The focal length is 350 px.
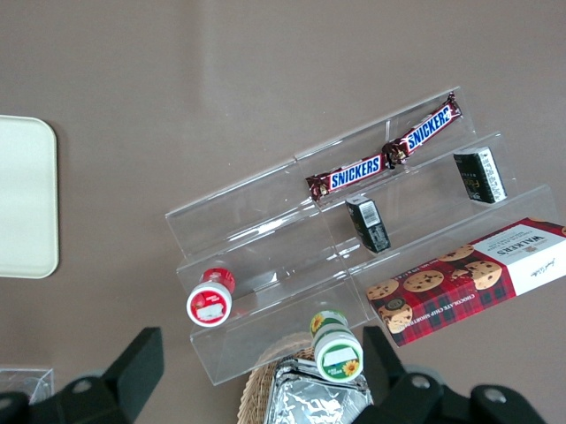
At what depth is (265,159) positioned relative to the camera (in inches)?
22.63

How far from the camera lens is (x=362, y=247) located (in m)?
0.592

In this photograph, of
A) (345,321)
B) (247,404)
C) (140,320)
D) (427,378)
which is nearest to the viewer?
(427,378)

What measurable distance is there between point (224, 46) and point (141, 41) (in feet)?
0.413

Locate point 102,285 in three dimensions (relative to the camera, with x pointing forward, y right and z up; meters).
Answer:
(0.587, -0.310, -0.127)

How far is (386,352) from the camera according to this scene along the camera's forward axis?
0.380 ft

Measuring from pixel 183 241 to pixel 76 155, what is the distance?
216mm

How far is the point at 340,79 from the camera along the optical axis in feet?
1.865

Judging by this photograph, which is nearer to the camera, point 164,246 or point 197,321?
point 197,321

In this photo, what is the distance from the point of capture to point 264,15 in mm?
550

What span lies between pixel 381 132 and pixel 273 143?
0.180 m

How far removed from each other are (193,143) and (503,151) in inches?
19.19

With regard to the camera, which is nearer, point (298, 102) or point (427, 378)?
point (427, 378)

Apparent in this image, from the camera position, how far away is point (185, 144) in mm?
566

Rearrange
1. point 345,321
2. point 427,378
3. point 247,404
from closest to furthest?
point 427,378
point 345,321
point 247,404

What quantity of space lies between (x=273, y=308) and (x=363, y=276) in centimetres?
12.9

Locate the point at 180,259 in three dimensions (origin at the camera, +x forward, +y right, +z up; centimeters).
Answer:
(58.8, -18.0, -8.4)

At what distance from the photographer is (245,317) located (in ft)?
1.602

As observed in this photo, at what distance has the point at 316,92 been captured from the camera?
569 mm

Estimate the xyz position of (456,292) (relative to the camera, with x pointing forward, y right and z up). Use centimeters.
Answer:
(37.6, 17.9, -8.9)

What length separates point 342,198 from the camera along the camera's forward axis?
1.845ft

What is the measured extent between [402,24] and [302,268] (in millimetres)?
429
